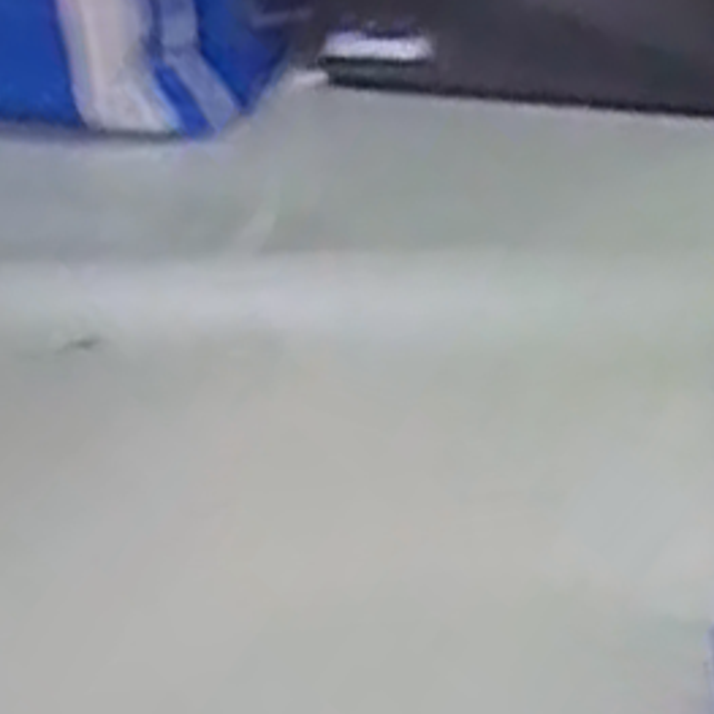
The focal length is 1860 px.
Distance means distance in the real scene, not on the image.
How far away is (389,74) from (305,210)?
10.9 cm

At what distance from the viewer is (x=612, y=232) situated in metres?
0.727

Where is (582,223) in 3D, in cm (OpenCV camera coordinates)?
(8.6, -5.1, 73.4)

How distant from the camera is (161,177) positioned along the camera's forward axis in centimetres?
79.1

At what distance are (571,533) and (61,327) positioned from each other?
0.640 ft

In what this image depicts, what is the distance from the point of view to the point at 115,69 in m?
0.760

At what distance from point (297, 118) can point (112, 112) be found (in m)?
0.077

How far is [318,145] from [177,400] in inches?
6.80

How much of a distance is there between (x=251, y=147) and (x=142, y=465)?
0.199 meters

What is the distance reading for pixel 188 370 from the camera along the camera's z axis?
64.8 centimetres

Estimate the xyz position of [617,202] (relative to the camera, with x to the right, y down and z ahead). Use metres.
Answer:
(0.101, -0.060, 0.747)

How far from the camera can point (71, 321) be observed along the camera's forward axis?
2.146ft

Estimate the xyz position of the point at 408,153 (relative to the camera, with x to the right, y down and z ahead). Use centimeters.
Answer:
(2.0, -8.2, 77.0)

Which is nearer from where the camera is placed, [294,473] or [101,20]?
[294,473]

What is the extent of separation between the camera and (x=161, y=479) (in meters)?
0.601

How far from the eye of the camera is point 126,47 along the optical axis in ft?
2.474

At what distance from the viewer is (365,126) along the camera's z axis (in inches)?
30.91

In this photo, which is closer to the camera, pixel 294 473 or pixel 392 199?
pixel 294 473

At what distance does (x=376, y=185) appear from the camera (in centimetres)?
74.4

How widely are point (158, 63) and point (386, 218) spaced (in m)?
0.121
